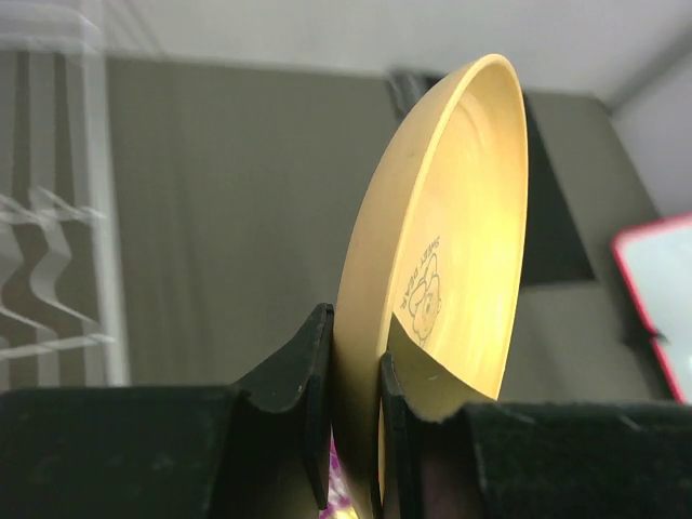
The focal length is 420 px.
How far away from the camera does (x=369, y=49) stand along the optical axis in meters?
0.526

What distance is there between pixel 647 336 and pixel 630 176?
28.7 centimetres

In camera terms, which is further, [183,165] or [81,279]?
[183,165]

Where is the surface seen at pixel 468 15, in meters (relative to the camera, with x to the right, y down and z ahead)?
(0.143, -0.299, 0.512)

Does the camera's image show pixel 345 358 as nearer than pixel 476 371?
Yes

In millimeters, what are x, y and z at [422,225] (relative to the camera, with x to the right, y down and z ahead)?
(30, -15, 179)

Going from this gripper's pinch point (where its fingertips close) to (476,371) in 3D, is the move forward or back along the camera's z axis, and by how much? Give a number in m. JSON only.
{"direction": "forward", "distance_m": 0.096}

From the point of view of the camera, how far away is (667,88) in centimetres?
69.4

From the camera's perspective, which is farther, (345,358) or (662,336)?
(662,336)

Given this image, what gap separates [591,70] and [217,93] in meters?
0.578

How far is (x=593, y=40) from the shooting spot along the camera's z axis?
60.0cm

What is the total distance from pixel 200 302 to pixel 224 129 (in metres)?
0.202

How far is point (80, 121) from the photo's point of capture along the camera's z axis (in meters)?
0.413

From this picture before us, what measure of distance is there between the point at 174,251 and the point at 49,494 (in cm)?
39.5

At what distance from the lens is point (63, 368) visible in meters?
0.329

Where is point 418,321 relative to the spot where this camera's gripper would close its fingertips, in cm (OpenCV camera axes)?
(3.0, 0.9, 4.6)

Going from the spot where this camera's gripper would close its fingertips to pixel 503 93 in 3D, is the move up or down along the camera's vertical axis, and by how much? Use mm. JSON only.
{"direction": "up", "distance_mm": 90}

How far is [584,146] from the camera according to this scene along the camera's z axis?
672 mm

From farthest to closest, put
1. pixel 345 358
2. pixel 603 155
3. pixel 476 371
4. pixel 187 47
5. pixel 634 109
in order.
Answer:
pixel 634 109 → pixel 603 155 → pixel 187 47 → pixel 476 371 → pixel 345 358

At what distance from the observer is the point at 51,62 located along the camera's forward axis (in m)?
0.426

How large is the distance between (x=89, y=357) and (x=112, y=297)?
52 mm

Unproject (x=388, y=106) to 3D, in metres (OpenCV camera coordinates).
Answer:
(0.050, -0.206, 0.565)

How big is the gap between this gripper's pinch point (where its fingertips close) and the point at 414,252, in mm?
42

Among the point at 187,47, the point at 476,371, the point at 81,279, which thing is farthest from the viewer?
the point at 187,47

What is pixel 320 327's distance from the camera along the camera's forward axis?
0.389ft

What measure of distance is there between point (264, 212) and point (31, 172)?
0.692ft

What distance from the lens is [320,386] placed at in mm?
83
